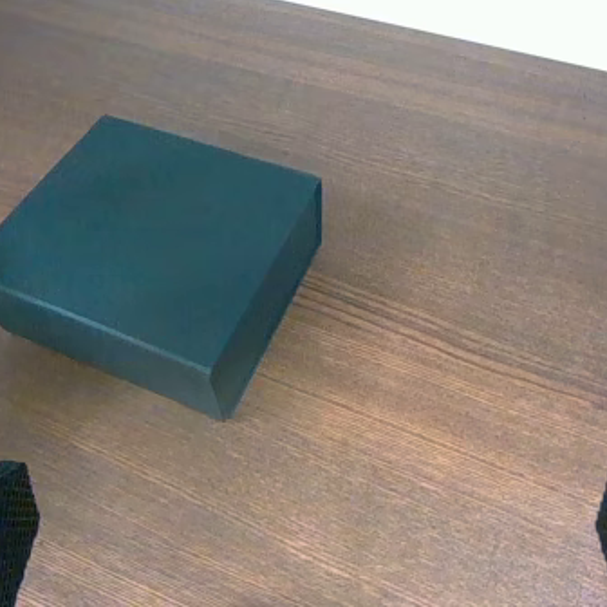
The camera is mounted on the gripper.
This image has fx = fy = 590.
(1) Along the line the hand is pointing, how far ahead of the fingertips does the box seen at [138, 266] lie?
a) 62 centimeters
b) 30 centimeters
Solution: b
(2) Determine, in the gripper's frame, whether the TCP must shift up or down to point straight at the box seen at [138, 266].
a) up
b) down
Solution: b
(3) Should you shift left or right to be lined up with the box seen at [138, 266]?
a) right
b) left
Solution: b
